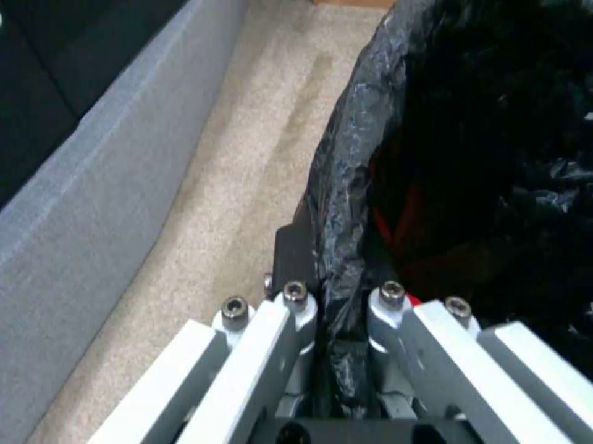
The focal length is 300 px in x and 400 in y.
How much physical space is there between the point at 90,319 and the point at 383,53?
0.472 meters

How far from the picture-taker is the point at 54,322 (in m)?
0.372

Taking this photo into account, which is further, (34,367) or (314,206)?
(34,367)

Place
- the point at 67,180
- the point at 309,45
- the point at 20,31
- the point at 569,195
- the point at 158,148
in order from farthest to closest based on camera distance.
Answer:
the point at 309,45 → the point at 158,148 → the point at 67,180 → the point at 20,31 → the point at 569,195

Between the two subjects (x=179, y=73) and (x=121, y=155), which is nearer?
(x=121, y=155)

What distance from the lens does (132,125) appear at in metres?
0.432

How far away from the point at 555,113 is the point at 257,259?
39.2 cm

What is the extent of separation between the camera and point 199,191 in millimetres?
561

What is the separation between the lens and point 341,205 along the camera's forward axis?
0.327ft

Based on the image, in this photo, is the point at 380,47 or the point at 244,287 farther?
the point at 244,287

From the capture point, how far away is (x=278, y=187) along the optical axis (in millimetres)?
550

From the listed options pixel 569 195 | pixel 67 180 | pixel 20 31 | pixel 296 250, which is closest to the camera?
pixel 296 250

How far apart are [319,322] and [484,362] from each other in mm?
45

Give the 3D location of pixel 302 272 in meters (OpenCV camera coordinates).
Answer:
(0.002, 0.013, 0.100)

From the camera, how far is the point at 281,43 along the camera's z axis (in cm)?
78.8

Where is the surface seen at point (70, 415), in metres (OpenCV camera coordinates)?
(-0.291, 0.191, 0.388)

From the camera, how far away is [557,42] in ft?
0.431

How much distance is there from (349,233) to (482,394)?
4.9 centimetres

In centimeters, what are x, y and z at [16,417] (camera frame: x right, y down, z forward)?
(-33.1, 17.6, 35.8)

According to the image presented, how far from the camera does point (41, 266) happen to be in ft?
1.126

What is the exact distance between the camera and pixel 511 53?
0.140 m

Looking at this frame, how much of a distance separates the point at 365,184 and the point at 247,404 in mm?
65

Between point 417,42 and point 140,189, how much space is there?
1.483 ft
